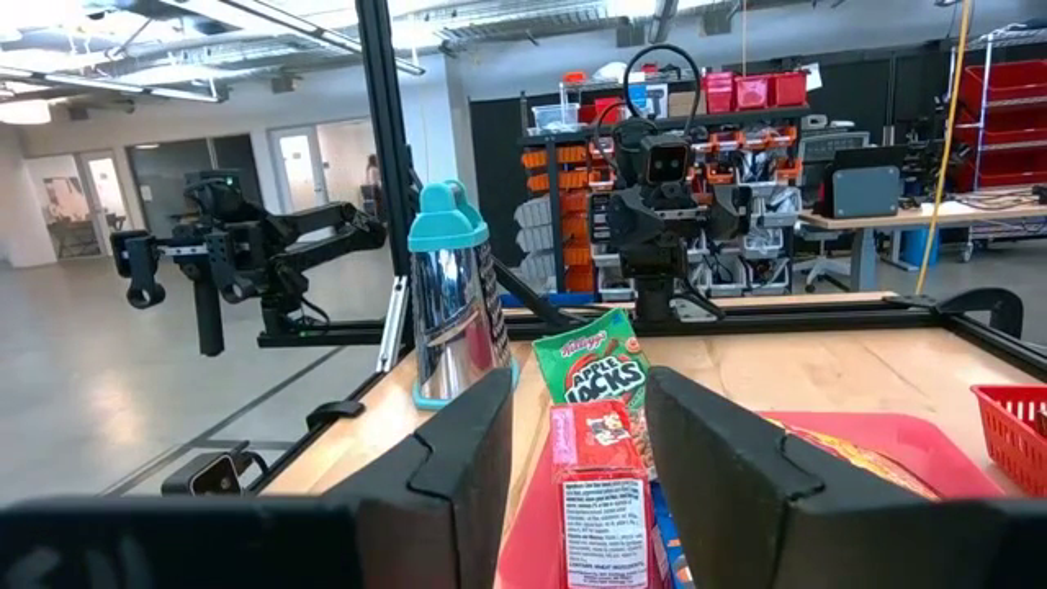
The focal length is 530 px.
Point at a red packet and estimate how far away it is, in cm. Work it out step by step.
Location: (609, 526)
Opposite edges: (558, 499), (648, 492)
Apparent size = √((648 − 558)² + (499 − 492)²) = 90 px
True size ≈ 3.9 cm
Depth = focal length × true size ÷ apparent size = 530 × 3.9 ÷ 90 = 23.0 cm
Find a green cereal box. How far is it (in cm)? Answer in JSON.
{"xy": [594, 365], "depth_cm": 37.1}
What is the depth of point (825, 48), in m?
4.189
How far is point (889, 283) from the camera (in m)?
3.359
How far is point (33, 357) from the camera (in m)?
3.676
